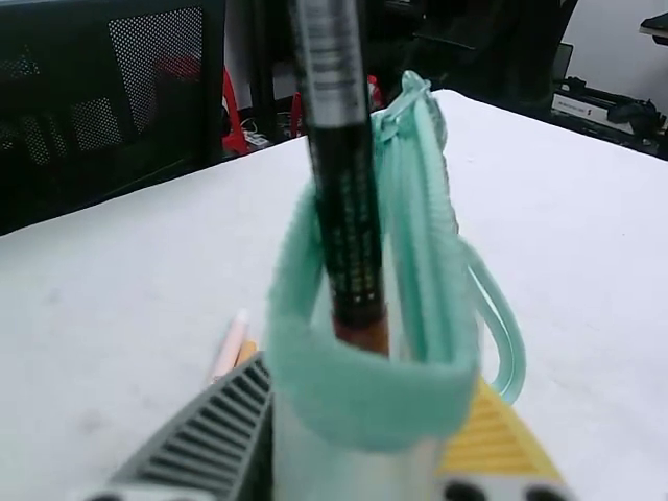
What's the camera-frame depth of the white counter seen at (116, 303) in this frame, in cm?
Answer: ~36.7 cm
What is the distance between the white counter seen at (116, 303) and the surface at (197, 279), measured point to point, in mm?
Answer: ~63 mm
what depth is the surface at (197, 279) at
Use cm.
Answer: ~38.4 cm
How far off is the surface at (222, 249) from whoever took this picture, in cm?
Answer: ~41.1 cm
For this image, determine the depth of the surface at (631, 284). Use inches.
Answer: ~16.8 in
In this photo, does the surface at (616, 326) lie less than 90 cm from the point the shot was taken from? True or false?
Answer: true
